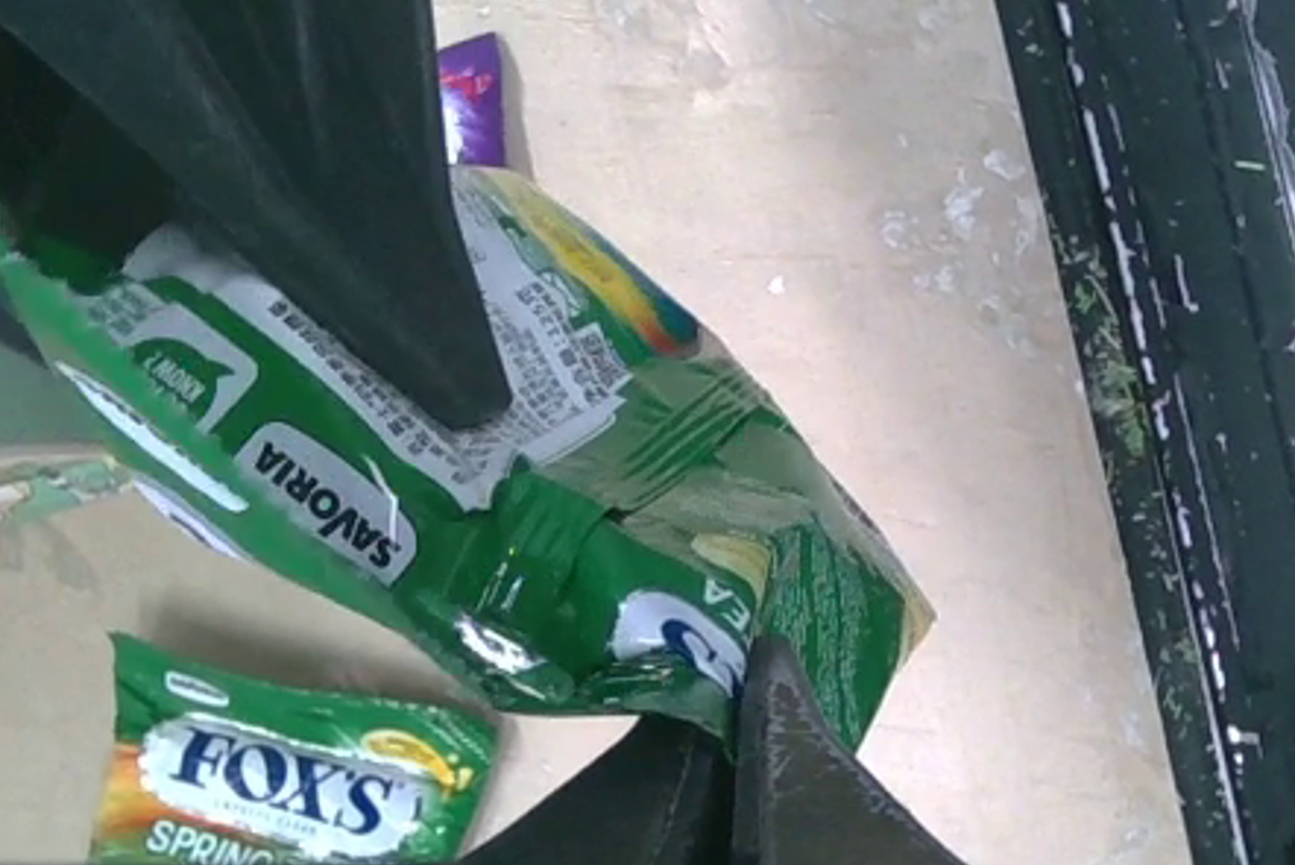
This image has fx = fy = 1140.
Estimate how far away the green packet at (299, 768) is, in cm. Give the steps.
Real span ≈ 12.7 cm
Edges: (116, 750), (480, 787)
Apparent span = √((480 - 116)² + (787 - 750)²) = 366 px
Distance = focal length · real span / apparent span = 1140 · 12.7 / 366 = 39.6 cm
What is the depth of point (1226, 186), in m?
0.393
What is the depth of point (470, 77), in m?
0.393
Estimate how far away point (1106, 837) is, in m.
0.398
